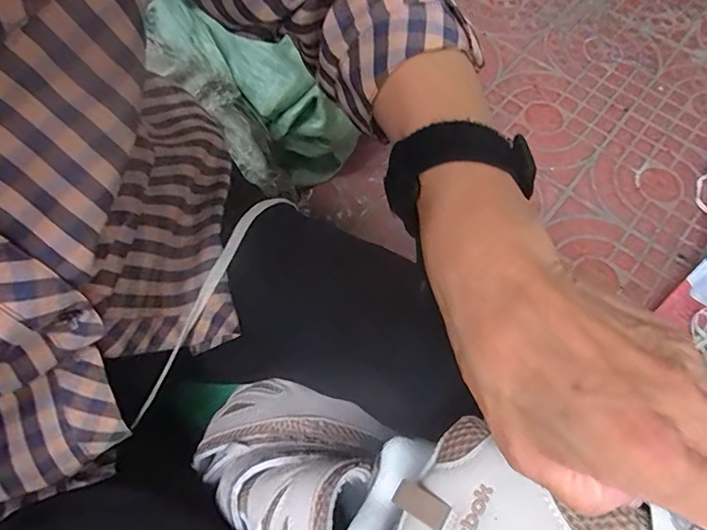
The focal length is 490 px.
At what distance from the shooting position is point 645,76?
0.964 meters

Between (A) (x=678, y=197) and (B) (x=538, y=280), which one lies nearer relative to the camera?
(B) (x=538, y=280)

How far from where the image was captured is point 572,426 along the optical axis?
6.00 inches

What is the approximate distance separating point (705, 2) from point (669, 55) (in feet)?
0.497

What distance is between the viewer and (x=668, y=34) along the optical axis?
1.020m

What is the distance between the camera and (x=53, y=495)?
294mm

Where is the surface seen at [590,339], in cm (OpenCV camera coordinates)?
(8.0, 2.5, 15.8)

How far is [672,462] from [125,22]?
9.97 inches

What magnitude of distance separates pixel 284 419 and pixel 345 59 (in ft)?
0.765

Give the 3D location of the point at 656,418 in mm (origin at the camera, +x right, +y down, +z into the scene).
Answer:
(94, 48, 143)

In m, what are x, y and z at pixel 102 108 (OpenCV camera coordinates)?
(-0.104, -0.065, 0.222)

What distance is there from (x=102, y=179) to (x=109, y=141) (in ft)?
0.056

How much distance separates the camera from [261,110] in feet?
2.386

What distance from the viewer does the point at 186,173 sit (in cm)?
36.3

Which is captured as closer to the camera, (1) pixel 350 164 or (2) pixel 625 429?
(2) pixel 625 429

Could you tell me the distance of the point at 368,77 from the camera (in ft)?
0.776

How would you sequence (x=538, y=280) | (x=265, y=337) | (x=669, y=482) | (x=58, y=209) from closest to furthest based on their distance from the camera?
(x=669, y=482) → (x=538, y=280) → (x=58, y=209) → (x=265, y=337)

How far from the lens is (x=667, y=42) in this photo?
1013 millimetres

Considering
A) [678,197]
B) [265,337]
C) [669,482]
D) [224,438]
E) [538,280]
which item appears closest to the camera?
[669,482]

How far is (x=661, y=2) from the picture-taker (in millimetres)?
1048

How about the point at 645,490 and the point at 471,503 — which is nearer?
the point at 645,490

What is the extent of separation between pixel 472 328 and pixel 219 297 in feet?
0.712
